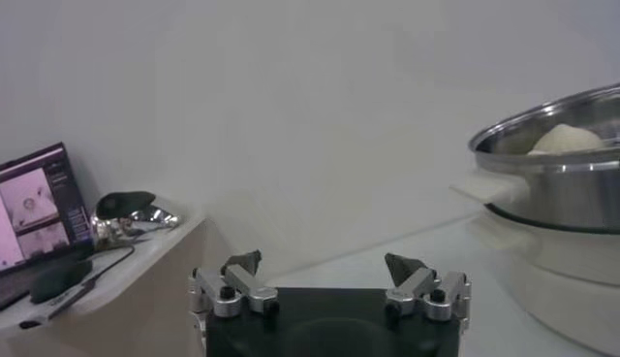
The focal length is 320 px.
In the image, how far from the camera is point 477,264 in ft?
1.793

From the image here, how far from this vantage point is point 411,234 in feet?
2.368

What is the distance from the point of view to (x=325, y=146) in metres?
0.695

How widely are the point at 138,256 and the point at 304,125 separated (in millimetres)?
403

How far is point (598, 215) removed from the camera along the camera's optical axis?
0.877 feet

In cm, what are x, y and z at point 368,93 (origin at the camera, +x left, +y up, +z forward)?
(-11.9, 18.0, 66.6)

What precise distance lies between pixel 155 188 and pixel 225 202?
0.551 feet

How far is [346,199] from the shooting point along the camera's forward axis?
2.356 ft

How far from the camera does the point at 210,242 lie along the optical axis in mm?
764

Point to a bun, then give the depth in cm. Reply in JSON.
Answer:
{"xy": [565, 139], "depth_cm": 40.1}

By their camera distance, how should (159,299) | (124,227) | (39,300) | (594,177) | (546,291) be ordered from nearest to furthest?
(594,177)
(546,291)
(39,300)
(124,227)
(159,299)

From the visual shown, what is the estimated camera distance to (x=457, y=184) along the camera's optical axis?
36.5 centimetres

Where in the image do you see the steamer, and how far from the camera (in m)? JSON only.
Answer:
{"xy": [552, 183], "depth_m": 0.285}

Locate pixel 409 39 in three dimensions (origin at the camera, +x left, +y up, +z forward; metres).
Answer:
(-0.197, 0.282, 0.638)

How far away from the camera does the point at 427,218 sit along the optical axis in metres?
0.715

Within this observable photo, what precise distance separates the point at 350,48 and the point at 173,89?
0.386 meters

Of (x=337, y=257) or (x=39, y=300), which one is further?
(x=337, y=257)

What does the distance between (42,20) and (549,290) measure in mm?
1006

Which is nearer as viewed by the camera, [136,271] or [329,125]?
[136,271]
